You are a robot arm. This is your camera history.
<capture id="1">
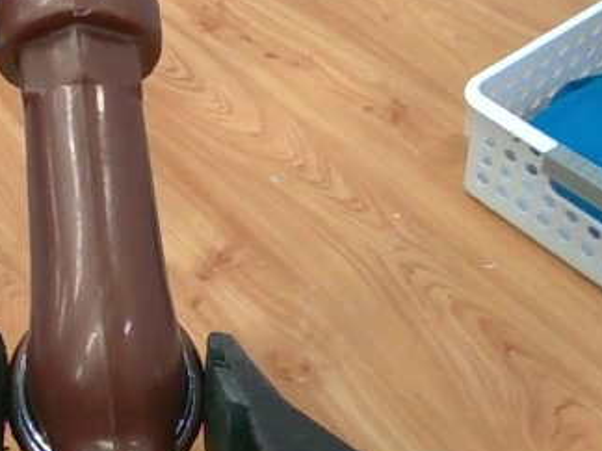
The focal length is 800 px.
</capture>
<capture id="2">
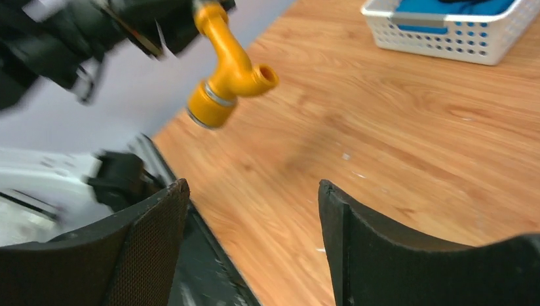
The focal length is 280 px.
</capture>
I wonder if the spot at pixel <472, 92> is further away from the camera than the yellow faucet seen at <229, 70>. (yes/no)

Yes.

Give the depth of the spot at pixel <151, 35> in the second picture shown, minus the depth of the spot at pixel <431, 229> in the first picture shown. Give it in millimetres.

-263 mm.

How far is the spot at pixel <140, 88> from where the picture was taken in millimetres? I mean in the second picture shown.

705 mm.

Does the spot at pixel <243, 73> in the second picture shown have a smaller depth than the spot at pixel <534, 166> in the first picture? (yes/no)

Yes.

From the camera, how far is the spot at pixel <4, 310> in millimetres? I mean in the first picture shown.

471 mm.

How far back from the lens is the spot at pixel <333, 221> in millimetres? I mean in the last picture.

120 mm.

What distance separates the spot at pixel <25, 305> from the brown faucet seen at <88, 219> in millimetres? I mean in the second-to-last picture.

400 mm.

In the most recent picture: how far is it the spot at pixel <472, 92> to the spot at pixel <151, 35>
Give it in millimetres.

405 mm.

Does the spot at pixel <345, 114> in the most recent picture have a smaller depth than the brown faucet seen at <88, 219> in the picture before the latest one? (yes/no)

No.

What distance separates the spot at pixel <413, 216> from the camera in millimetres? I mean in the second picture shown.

328 mm.

